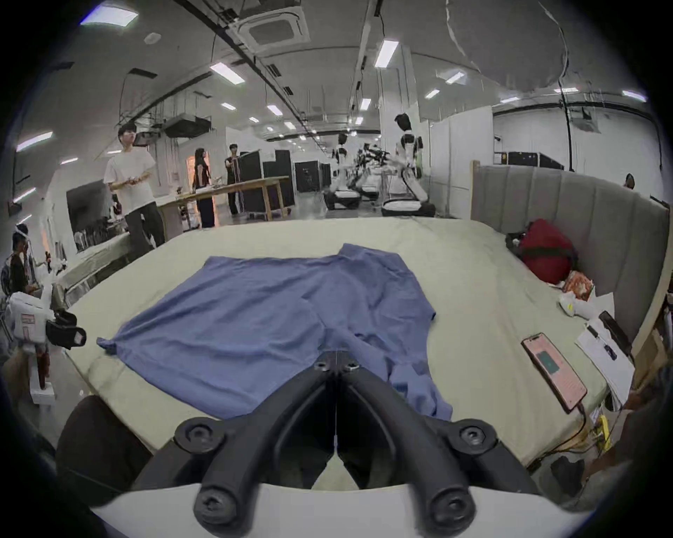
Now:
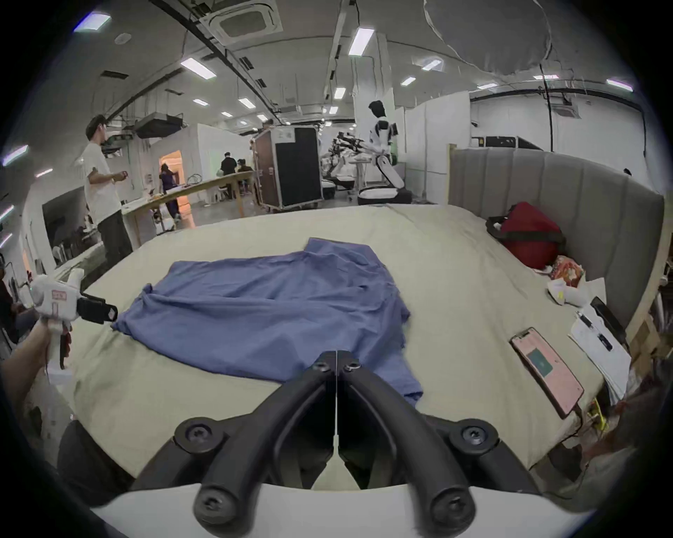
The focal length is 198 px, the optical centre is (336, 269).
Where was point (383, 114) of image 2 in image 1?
[409, 127]
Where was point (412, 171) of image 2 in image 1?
[436, 185]
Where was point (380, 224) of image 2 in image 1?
[406, 235]
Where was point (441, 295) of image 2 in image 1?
[461, 301]
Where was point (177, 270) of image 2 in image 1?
[212, 265]
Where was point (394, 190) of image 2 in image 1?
[418, 203]
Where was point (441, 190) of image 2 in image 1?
[463, 205]
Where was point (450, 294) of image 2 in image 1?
[469, 301]
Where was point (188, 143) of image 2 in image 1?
[215, 145]
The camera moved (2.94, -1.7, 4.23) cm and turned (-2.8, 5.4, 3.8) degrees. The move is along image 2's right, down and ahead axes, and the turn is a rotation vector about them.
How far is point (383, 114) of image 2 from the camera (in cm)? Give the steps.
In image 1: (409, 127)
Lens distortion: too large to triangulate
Depth by eye ≈ 192.1 cm
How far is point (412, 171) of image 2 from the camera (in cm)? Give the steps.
In image 1: (436, 185)
Lens distortion: too large to triangulate
Depth by eye ≈ 322.2 cm
